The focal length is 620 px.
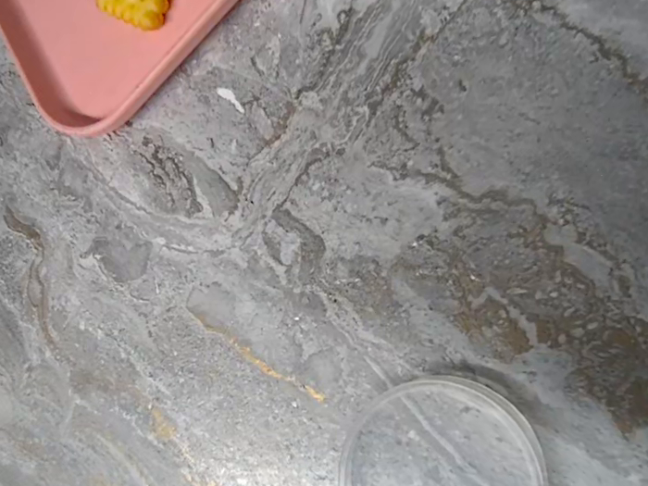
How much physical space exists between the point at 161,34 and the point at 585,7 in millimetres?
156

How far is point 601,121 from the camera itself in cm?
19.8

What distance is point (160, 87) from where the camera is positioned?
0.860ft

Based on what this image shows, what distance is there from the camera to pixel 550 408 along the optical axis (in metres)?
0.192

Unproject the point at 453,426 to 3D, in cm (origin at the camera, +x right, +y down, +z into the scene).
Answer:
(4.2, 5.7, 20.2)

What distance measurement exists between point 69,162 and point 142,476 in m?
0.133

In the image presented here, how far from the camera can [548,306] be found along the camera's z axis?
196 millimetres

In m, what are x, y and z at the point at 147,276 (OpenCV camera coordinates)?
(-0.075, 0.014, 0.255)

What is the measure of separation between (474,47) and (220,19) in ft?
0.328

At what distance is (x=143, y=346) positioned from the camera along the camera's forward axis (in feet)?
0.825

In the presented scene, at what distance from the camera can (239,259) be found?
239 mm

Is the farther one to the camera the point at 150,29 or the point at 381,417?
the point at 150,29

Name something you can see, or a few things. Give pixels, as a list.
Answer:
- clear lid (442,485)

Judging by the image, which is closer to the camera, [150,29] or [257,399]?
[257,399]

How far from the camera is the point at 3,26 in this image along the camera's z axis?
28.1cm

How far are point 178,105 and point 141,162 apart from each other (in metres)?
0.027

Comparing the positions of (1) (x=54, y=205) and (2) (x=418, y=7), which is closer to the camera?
(2) (x=418, y=7)

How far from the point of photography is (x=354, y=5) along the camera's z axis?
0.233m
